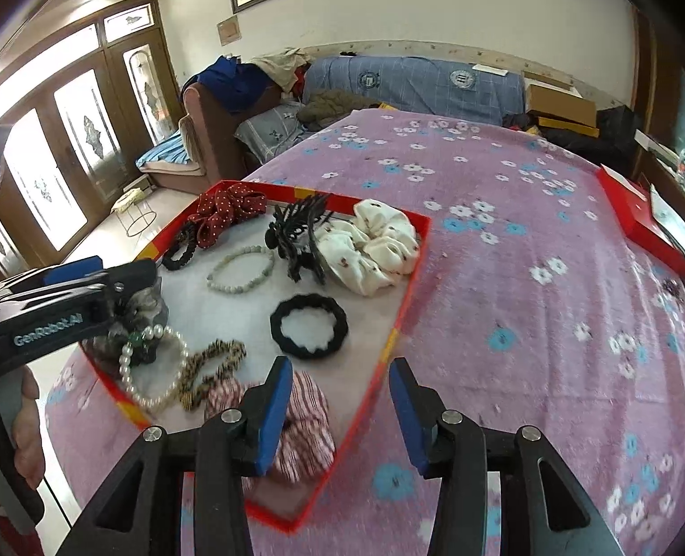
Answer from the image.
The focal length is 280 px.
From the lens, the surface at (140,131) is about 227.3 cm away.
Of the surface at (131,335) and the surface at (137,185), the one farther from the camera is the surface at (137,185).
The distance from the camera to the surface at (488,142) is 44.5 cm.
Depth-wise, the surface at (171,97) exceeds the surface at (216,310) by 219.6 cm.
